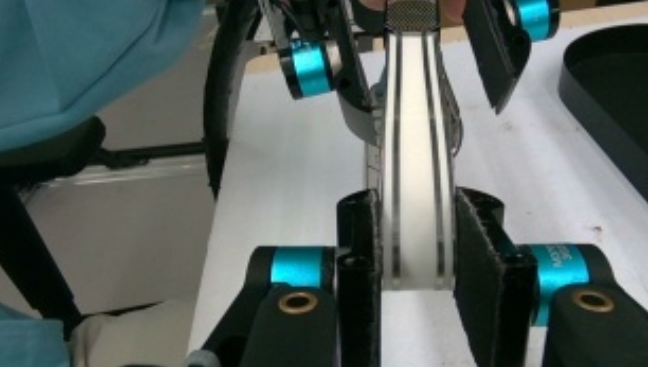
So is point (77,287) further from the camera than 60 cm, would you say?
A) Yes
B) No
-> A) Yes
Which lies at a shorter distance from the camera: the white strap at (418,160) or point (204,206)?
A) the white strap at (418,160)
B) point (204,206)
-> A) the white strap at (418,160)
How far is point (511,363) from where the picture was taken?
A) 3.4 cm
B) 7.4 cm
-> B) 7.4 cm
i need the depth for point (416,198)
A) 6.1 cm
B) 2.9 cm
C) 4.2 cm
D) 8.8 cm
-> D) 8.8 cm
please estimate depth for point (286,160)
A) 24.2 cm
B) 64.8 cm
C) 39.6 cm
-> C) 39.6 cm
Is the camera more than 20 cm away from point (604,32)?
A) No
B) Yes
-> B) Yes
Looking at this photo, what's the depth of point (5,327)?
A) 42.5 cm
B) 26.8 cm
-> A) 42.5 cm
